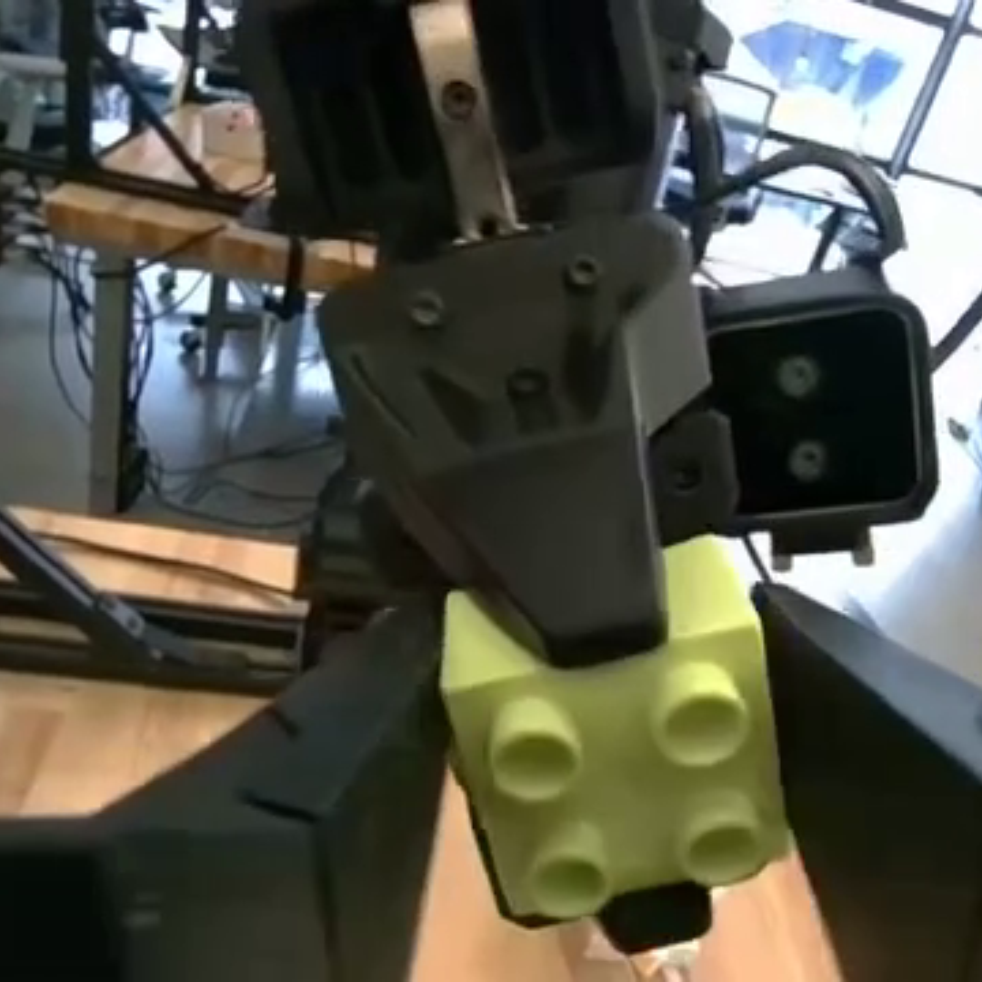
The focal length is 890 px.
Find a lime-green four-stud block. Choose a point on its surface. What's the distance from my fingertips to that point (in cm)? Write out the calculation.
Where the fingertips would meet: pixel (619, 638), depth ≈ 10.9 cm
Lime-green four-stud block: pixel (615, 751), depth ≈ 8.8 cm
Ahead = object depth − fingertip depth = 8.8 − 10.9 = -2.1 cm
Right of the fingertips ≈ -0.2 cm
Down from the fingertips ≈ 0.8 cm
Total distance = √(ahead² + right² + down²) = √((-2.1)² + (-0.2)² + 0.8²) = 2.3 cm
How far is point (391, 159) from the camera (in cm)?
14.2
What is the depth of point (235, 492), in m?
2.202
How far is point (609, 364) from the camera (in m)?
0.117
